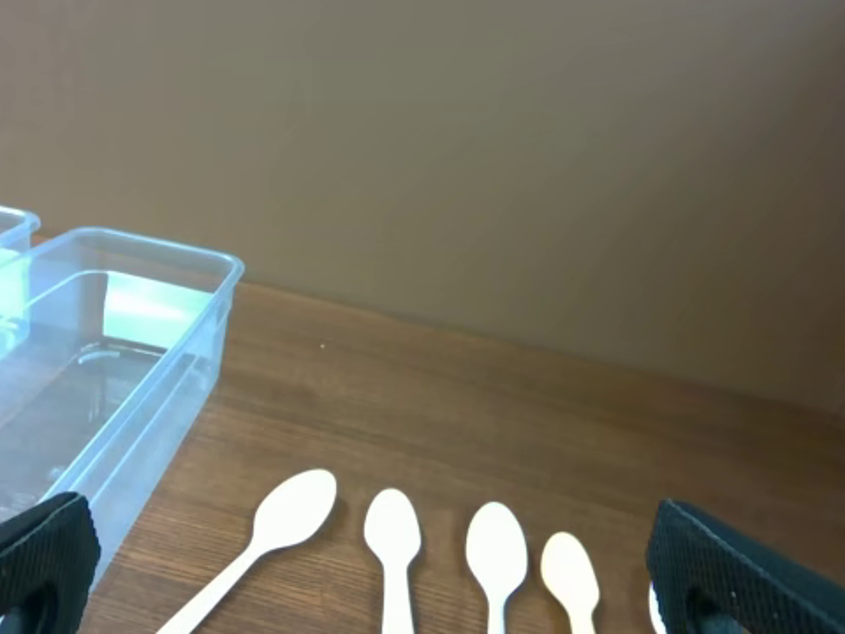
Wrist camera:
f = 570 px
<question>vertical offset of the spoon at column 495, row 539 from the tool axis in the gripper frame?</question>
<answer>It's 19.5 centimetres down.</answer>
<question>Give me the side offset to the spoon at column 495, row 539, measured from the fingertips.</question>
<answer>Estimate: 7.4 centimetres right.</answer>
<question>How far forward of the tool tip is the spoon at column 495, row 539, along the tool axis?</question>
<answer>18.5 centimetres in the pointing direction.</answer>
